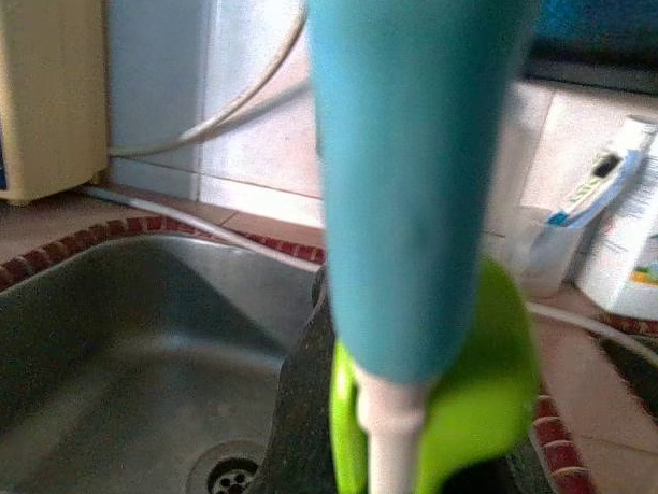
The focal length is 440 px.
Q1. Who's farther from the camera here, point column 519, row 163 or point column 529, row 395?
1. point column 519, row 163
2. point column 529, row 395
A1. 1

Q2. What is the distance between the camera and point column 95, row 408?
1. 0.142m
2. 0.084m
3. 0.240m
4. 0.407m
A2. 4

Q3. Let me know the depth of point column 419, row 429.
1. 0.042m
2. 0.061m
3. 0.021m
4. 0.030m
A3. 2

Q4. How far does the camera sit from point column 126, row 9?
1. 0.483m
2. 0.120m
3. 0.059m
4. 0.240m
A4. 1

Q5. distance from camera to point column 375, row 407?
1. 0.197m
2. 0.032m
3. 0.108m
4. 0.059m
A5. 4

